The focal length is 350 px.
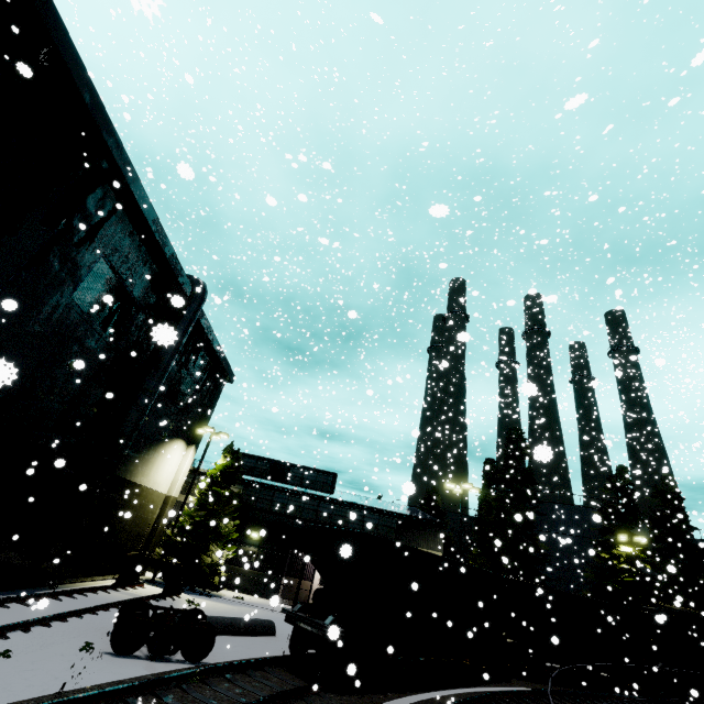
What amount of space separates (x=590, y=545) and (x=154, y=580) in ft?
130

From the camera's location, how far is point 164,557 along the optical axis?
22719 mm

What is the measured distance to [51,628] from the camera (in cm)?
1041

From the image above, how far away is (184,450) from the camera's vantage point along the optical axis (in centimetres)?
2723

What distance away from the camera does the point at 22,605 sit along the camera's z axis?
11914 millimetres

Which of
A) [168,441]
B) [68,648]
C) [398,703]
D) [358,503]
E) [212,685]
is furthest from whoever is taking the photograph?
[358,503]

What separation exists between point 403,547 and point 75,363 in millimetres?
13005

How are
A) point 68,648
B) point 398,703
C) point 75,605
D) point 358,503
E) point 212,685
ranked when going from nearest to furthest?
1. point 212,685
2. point 68,648
3. point 398,703
4. point 75,605
5. point 358,503

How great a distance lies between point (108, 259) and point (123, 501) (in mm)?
14088

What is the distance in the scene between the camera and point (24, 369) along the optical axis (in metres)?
13.0

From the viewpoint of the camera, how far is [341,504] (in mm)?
29547

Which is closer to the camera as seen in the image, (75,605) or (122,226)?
(75,605)

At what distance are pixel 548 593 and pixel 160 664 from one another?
68.3ft

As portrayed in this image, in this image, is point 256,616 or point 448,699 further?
point 256,616

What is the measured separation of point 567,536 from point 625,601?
821cm

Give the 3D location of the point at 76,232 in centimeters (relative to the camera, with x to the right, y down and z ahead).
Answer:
(-1092, -473, 1395)

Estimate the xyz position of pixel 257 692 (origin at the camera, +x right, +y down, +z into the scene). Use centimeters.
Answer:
(-247, 892, 923)

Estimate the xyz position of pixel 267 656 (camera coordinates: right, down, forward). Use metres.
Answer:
(-3.09, 11.15, 12.91)

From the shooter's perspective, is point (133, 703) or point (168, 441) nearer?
point (133, 703)

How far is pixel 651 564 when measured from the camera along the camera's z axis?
1296 inches

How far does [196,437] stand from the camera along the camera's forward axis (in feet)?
91.9

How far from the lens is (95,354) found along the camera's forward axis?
1622cm

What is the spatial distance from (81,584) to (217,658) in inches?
427
